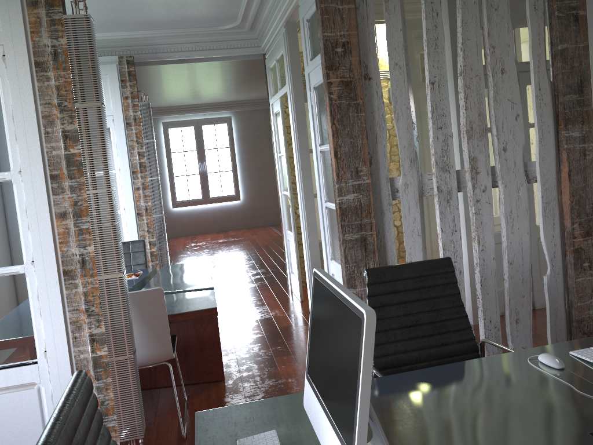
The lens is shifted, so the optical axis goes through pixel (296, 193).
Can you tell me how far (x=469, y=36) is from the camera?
2652mm

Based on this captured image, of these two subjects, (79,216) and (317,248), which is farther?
(317,248)

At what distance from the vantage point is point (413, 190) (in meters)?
2.63

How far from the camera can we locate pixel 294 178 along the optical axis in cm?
609

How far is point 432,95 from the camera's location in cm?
263

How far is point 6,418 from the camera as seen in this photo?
2386 millimetres

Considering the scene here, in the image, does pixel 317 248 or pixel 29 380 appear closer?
pixel 29 380

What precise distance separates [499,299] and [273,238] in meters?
6.20

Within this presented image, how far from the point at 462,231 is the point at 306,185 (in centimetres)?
145

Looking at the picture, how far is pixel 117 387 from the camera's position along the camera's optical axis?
7.96ft

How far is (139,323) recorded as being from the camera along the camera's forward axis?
282 centimetres

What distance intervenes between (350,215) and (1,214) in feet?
5.33

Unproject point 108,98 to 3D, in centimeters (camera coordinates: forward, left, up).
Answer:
(533, 195, 99)

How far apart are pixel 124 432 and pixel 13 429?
0.51m

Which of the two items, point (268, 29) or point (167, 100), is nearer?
point (268, 29)

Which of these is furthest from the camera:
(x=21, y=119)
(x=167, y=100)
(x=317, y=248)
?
(x=167, y=100)

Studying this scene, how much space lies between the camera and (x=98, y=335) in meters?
2.41

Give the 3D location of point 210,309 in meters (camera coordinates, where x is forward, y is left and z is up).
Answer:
(3.24, 0.54, -0.73)

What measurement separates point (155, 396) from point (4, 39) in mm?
2480

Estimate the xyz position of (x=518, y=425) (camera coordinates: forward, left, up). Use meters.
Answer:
(1.44, -0.63, -0.65)

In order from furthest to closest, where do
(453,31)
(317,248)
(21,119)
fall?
1. (317,248)
2. (453,31)
3. (21,119)

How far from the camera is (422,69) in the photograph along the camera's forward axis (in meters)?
8.30

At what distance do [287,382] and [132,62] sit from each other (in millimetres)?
3613
